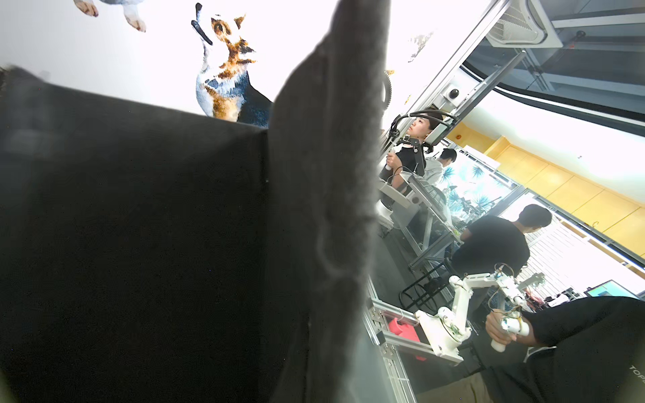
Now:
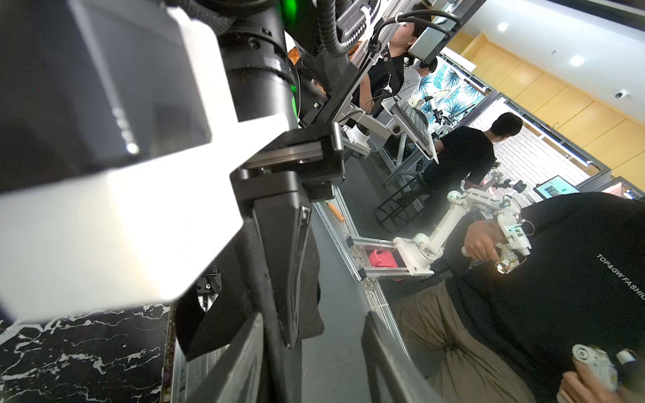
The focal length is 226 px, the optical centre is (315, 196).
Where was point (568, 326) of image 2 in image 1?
out of view
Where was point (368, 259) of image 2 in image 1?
[388, 326]
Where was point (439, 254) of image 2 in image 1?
[466, 334]
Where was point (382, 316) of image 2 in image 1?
[402, 391]
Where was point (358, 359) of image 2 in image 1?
out of view
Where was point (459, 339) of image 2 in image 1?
out of view
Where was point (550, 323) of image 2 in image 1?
out of view
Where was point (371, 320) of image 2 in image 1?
on the gripper
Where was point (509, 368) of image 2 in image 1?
out of view
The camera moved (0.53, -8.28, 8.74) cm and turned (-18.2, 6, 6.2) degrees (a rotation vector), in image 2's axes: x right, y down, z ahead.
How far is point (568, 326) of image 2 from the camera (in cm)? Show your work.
Match in image 1: out of view, so can't triangulate
Depth by eye ≈ 59.7 cm
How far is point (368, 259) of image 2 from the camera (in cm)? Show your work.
Match in image 1: (388, 326)
Lens distortion: small, but non-square pixels can throw off triangulation
Depth by eye ≈ 80.7 cm
